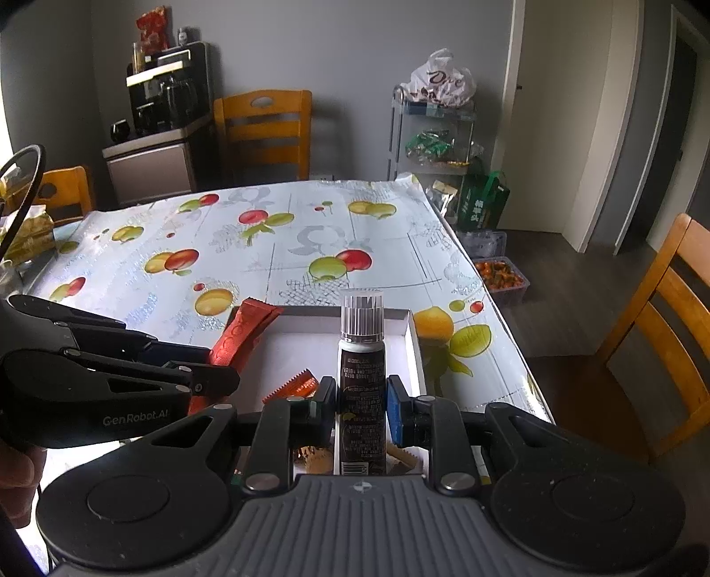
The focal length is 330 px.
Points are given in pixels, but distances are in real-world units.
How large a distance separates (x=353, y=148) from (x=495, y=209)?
0.755 meters

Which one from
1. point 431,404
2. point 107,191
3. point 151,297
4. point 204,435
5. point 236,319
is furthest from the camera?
point 107,191

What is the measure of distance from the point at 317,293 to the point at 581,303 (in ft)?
5.698

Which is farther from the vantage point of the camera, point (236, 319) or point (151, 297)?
point (151, 297)

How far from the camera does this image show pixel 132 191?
1059 mm

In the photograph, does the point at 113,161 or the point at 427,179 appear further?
the point at 427,179

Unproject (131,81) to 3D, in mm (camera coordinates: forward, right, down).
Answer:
(909, -1000, -971)

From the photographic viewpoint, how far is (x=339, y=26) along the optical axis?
1.032 metres

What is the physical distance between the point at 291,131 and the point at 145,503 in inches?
57.70

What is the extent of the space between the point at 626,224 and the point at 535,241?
836 millimetres

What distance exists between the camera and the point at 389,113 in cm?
133.0

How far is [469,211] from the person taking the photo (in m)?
1.510

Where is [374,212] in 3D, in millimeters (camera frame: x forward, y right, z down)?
(592, 22, -171)

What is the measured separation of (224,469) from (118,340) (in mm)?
144

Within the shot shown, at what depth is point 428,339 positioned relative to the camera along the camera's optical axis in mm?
373

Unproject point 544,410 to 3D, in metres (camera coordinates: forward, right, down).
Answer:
(0.262, 0.168, 0.097)

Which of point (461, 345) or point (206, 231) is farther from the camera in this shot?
point (206, 231)

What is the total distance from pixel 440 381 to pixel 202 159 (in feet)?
4.325

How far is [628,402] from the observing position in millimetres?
660

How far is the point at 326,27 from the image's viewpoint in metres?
1.027

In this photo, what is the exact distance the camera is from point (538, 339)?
54.47 inches

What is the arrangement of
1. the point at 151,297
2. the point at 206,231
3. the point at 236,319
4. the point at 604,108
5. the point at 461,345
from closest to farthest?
the point at 236,319 → the point at 461,345 → the point at 151,297 → the point at 206,231 → the point at 604,108

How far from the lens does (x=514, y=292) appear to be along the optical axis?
4.904ft
